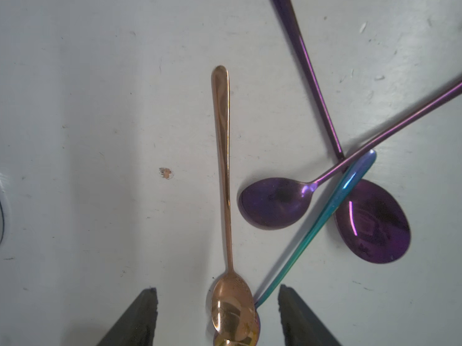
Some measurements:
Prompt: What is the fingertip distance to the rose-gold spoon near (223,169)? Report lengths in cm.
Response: about 8.7 cm

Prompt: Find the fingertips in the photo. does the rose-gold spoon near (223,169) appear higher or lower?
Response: higher

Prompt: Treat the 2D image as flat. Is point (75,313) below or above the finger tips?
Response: below

